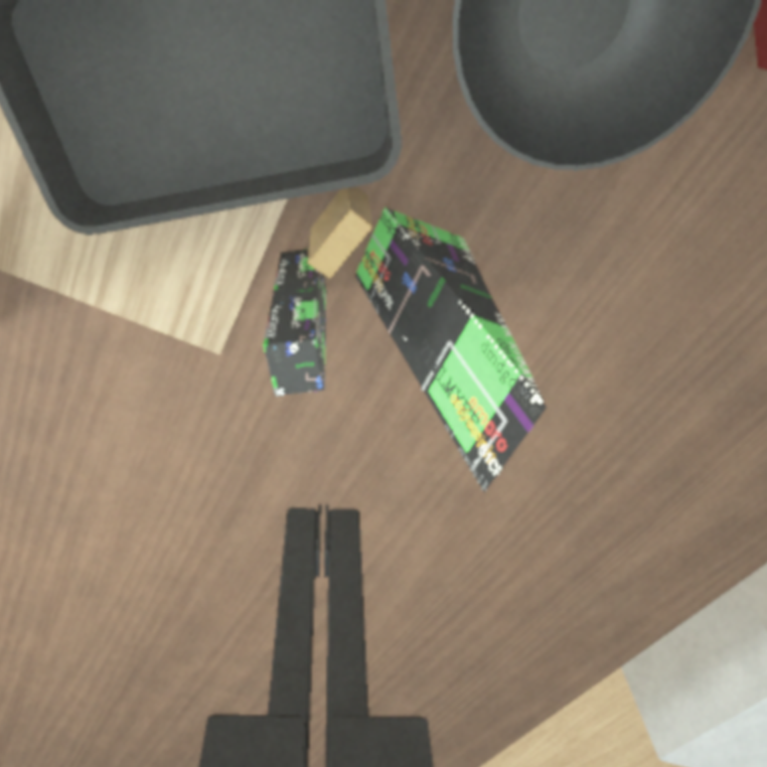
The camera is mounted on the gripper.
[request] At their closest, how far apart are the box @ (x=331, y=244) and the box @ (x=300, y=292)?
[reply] 0.8 cm
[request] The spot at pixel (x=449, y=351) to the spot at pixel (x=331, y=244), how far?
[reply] 10.4 cm
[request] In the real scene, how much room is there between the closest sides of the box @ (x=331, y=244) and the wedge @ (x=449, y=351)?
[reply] 1.6 cm
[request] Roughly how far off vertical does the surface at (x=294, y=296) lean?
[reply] 0 degrees
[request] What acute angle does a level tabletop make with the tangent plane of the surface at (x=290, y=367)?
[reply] 0 degrees
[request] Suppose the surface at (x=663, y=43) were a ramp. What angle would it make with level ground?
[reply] 44 degrees
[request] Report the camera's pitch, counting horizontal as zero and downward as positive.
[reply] 55 degrees
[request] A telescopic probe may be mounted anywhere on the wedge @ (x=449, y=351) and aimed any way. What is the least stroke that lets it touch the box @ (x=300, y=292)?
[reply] 2.3 cm
